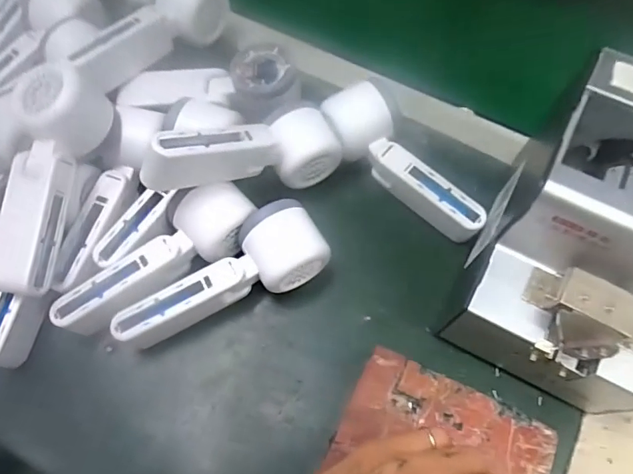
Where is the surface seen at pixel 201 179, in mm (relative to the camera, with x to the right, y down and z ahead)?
(-86, -43, 355)

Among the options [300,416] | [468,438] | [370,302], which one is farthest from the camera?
[370,302]

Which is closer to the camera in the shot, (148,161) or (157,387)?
(148,161)

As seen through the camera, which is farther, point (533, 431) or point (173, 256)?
point (173, 256)

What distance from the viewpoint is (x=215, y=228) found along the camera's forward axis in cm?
36.3

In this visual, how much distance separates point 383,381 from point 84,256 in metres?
0.237

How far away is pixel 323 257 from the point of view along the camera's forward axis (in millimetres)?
369

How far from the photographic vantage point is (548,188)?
0.873 feet

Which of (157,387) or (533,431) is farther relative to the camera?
(157,387)

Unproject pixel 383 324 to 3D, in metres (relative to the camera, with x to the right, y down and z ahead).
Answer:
(0.053, 0.070, 0.380)

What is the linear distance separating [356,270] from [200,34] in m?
0.278

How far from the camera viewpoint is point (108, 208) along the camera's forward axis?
368mm

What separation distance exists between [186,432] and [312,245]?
16.7cm

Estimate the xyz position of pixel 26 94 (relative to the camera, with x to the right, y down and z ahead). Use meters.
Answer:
(-0.206, -0.102, 0.338)

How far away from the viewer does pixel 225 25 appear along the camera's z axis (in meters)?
0.483

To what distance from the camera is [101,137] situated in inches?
14.22

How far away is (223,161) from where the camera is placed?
0.353 metres

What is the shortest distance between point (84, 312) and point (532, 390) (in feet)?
1.107

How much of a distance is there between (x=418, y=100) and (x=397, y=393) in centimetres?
27.3

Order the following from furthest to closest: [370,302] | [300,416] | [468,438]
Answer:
[370,302] > [300,416] > [468,438]

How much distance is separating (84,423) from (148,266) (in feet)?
0.412

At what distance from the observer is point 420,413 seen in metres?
0.315

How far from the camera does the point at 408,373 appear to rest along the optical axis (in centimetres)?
32.7
